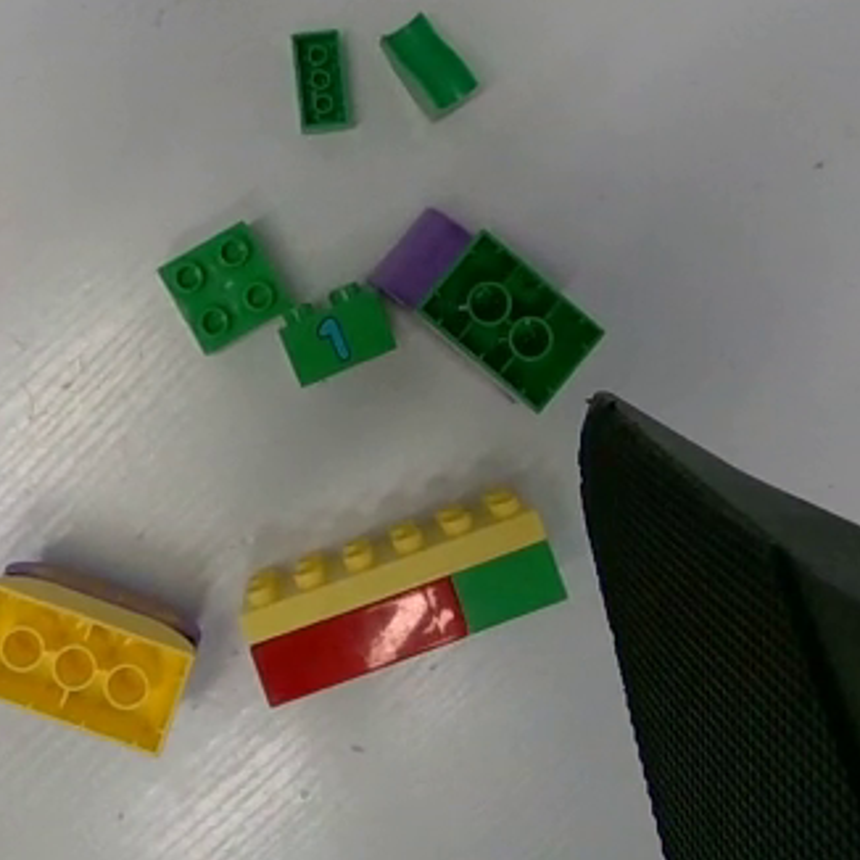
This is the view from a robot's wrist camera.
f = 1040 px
### Taking image rows numbered from the bottom, is the row of the green brick at (225, 288) minus the row of the yellow brick at (418, 552) negative or positive?
positive

### With x increasing to the right across the image, is the x-coordinate of the green brick at (225, 288) greater than that of the yellow brick at (418, 552)?
no

### Which side of the yellow brick at (418, 552), left or right from the camera's view, is farther from the green brick at (225, 288) for a hand to reach in?
right

